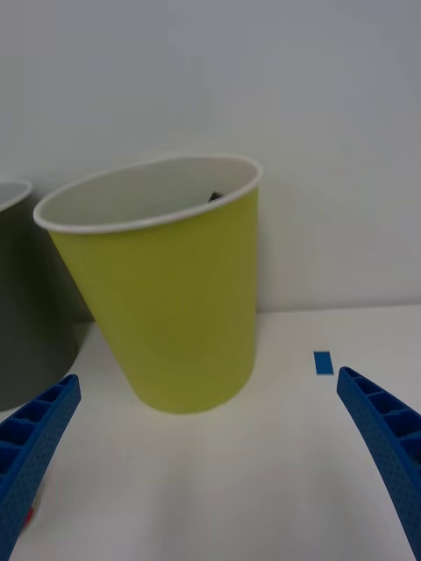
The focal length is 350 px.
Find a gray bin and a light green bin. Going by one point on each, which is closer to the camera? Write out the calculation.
Gray bin: pixel (23, 308), depth ≈ 37.4 cm
Light green bin: pixel (171, 289), depth ≈ 26.9 cm
Depths: 26.9 < 37.4
Closer: light green bin
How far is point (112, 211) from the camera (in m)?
0.396
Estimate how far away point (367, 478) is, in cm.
28.9
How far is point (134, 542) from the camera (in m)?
0.272
